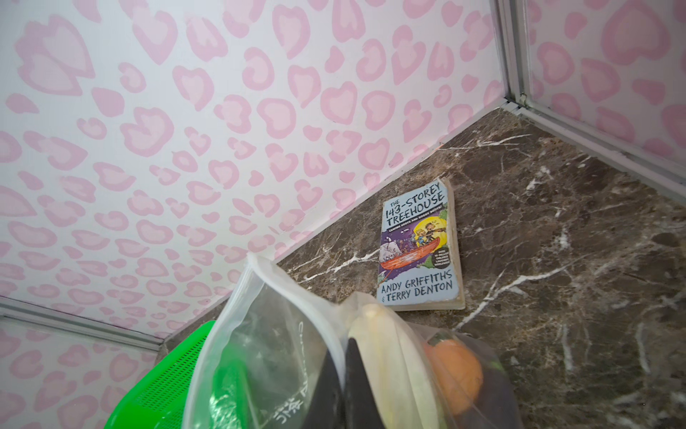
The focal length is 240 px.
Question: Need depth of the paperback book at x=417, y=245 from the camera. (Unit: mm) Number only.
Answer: 383

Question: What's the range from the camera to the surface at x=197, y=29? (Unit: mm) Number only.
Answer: 360

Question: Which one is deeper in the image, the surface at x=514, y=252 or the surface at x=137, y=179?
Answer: surface at x=137, y=179

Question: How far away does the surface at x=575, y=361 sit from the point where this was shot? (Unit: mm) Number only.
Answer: 241

